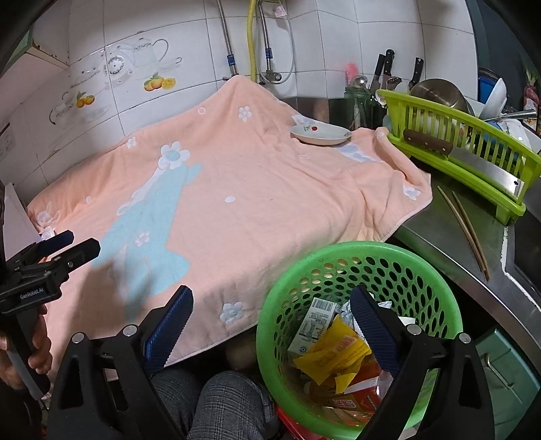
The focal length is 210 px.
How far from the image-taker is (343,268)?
1.022 ft

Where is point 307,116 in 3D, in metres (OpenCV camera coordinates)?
(0.147, -0.438, 0.708)

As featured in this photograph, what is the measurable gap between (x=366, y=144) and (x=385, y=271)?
0.377 m

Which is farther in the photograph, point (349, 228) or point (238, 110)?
point (238, 110)

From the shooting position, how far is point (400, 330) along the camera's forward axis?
2.59 inches

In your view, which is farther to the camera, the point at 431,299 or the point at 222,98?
the point at 222,98

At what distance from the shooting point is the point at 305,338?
264mm

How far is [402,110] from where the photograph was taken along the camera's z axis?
0.339 m

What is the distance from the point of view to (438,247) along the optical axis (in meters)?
0.224

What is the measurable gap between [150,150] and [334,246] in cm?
56.1

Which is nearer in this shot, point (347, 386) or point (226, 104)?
point (347, 386)

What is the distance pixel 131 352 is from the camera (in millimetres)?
52

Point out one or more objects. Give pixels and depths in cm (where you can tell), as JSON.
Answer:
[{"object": "counter", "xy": [450, 234]}, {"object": "green basket", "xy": [399, 264], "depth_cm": 27.2}]

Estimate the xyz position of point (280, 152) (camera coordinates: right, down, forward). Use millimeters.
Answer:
(27, -189, 481)

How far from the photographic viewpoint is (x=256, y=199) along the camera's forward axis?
1.142ft

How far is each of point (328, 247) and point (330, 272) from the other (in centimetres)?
4.6

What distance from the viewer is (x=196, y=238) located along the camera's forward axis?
0.961ft

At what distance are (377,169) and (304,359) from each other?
14.57 inches
